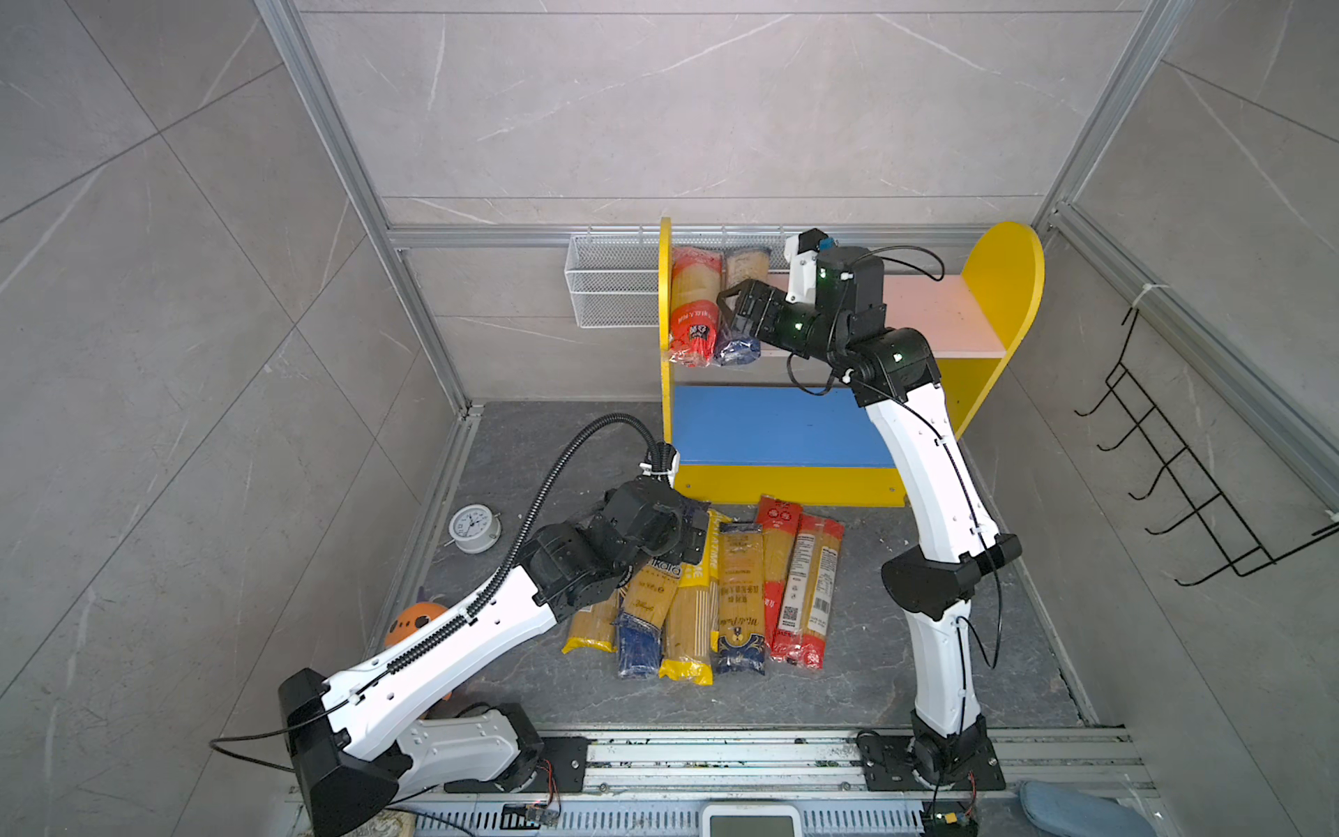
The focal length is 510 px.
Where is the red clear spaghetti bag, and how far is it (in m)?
(697, 274), 0.802 m
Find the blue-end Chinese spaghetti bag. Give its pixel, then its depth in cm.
(743, 561), 91.9 cm
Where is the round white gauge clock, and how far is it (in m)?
(472, 526), 0.969 m
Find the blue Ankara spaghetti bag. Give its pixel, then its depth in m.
(653, 586), 0.847 m
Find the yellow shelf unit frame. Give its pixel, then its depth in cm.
(1019, 268), 67.4 cm
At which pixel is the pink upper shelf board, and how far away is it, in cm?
(946, 308), 79.9 cm
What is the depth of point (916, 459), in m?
0.517
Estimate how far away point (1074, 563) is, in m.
0.919
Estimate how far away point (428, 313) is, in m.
1.067
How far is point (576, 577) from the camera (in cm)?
46.6
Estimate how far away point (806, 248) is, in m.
0.619
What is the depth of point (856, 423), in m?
1.000
